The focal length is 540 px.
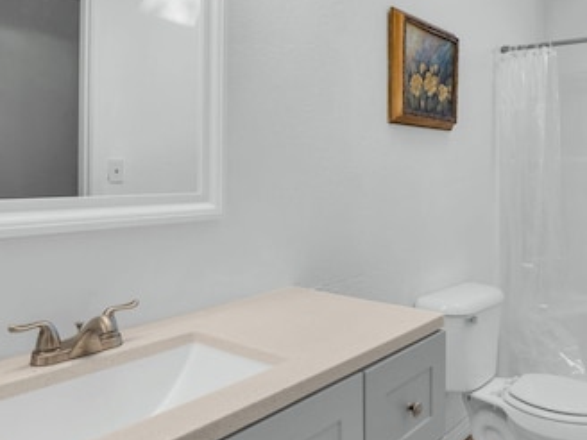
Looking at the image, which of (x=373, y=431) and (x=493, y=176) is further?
(x=493, y=176)

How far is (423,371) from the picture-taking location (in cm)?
120

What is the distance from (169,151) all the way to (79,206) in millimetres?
236

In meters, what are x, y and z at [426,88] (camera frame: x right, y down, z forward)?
(0.54, -0.53, 2.06)

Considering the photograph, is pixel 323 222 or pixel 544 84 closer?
pixel 323 222

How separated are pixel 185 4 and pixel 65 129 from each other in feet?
1.35

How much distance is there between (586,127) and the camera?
117 inches

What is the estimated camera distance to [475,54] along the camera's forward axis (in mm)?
2432

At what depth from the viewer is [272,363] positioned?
103cm

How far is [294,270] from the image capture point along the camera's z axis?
1.60 meters

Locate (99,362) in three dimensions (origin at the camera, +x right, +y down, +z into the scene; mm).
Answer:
(-347, 255, 1063)

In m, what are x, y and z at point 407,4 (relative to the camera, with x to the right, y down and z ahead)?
(0.44, -0.83, 1.97)

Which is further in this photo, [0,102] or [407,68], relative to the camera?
[407,68]

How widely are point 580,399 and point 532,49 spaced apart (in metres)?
1.59

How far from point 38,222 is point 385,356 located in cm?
71

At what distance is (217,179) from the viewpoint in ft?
4.43

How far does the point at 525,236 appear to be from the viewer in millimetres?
2517

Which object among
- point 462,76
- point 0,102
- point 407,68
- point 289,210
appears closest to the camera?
point 0,102

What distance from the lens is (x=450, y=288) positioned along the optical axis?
2269 mm

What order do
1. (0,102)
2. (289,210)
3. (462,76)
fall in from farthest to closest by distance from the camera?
(462,76), (289,210), (0,102)

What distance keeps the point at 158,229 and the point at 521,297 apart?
6.25 feet

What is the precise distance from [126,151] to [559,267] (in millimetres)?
2085

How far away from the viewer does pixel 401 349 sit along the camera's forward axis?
113 cm
